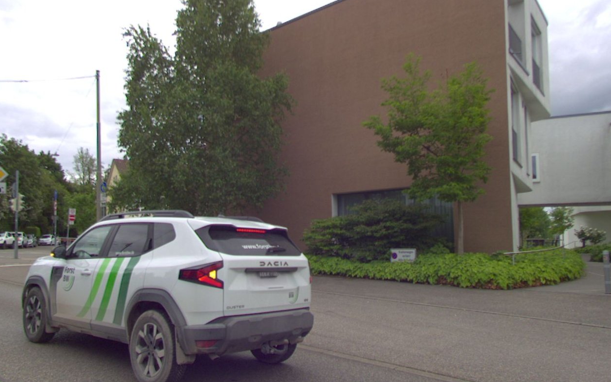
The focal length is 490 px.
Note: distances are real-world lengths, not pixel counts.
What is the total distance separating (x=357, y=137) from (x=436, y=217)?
177 inches

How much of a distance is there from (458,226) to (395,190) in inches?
107

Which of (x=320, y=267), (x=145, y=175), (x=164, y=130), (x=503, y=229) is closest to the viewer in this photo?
(x=320, y=267)

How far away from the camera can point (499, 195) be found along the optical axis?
1495cm

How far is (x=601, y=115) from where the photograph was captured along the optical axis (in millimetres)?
27646

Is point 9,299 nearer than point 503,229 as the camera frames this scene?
Yes

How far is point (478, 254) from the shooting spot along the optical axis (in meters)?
13.7

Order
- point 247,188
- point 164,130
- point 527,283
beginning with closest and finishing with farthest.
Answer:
point 527,283, point 247,188, point 164,130

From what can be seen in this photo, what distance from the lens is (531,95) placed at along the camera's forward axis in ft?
61.7

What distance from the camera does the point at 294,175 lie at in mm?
19985

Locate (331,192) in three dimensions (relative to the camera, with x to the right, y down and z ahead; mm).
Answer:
(967, 79, 18737)

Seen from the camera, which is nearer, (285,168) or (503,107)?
(503,107)

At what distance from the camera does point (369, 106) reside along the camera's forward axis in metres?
18.0

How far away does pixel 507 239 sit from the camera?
14687 mm

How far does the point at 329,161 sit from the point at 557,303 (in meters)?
10.4

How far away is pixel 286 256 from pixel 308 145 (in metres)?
16.0

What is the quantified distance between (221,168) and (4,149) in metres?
46.0

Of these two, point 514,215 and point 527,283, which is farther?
point 514,215

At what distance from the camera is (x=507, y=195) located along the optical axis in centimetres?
1481

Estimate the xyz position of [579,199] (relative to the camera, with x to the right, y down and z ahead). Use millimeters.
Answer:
(14681, 483, 27626)

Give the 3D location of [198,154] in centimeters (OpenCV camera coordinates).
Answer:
(-345, -112, 1552)

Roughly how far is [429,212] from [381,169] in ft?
7.02

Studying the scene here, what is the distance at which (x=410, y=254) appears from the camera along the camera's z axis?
45.9 ft
